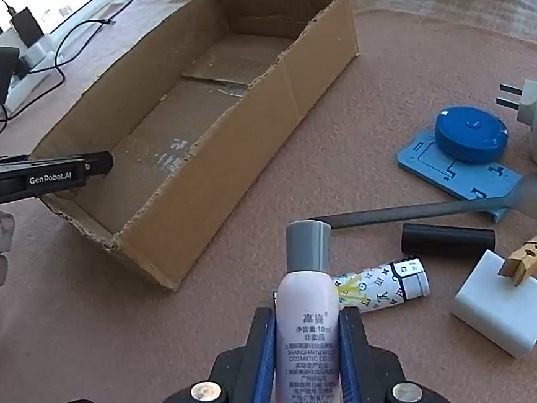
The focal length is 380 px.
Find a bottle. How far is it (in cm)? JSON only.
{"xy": [309, 395], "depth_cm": 10.2}
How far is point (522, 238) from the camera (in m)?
0.197
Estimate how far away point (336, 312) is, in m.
0.110
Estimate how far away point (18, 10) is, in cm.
46.2
